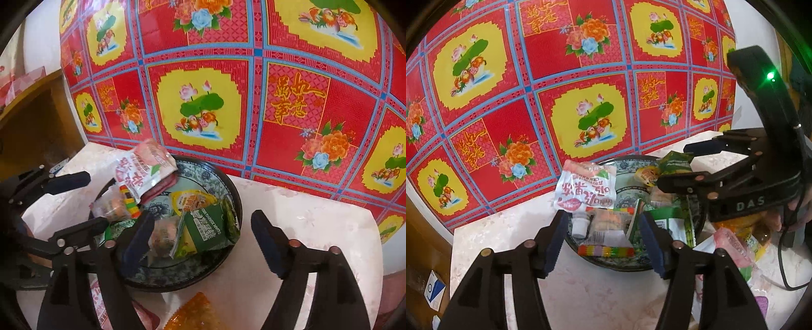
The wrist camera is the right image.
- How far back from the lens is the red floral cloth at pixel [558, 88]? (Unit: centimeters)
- The z-distance from the camera to the red floral cloth at pixel [558, 88] is 17.7 cm.
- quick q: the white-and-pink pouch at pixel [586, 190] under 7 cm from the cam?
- no
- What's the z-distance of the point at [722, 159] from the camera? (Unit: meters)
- The distance between the lens and the point at [722, 159] is 0.220 m.
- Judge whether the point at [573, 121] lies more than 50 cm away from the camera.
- no
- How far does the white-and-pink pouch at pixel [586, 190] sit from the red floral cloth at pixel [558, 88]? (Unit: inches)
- The straight-line distance between the red floral cloth at pixel [558, 88] and the white-and-pink pouch at pixel [586, 190] is 5.3 in.
